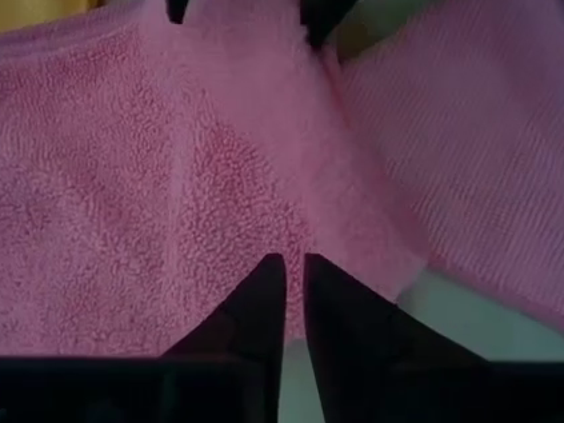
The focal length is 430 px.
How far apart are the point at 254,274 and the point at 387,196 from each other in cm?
7.4

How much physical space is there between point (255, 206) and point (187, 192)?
0.02 meters

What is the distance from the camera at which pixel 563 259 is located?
144 millimetres

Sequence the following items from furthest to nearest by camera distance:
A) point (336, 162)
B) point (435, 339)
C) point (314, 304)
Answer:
1. point (336, 162)
2. point (314, 304)
3. point (435, 339)

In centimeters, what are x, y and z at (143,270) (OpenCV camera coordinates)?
(-4.8, 2.0, 14.6)

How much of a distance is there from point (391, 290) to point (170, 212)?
0.260ft

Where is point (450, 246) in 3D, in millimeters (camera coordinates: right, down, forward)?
(57, 12, 150)

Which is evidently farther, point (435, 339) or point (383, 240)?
point (383, 240)

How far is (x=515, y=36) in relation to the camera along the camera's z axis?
15.7 centimetres

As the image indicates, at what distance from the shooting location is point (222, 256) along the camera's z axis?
0.468ft

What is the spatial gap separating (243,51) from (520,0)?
0.339 feet

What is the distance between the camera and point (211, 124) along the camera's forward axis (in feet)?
0.48

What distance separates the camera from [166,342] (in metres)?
0.14

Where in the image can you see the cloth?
(291,278)

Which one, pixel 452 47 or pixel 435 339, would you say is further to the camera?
pixel 452 47

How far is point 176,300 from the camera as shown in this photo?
14.3cm

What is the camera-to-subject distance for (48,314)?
0.15 m

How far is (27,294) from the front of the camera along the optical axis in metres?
0.15
